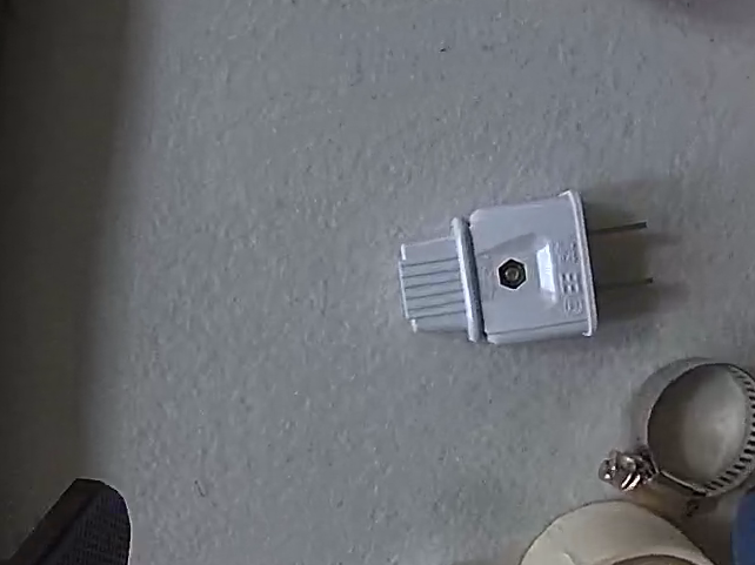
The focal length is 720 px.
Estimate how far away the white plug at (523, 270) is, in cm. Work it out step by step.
True size ~ 2.9 cm
Opposite edges: (516, 204), (531, 341)
Size in pixels = sqrt((531 - 516)**2 + (341 - 204)**2) = 138 px
Distance = focal length * true size / size in pixels = 720 * 2.9 / 138 = 15.1 cm
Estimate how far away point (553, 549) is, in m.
0.160
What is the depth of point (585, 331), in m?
0.153
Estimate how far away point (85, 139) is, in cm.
16.2
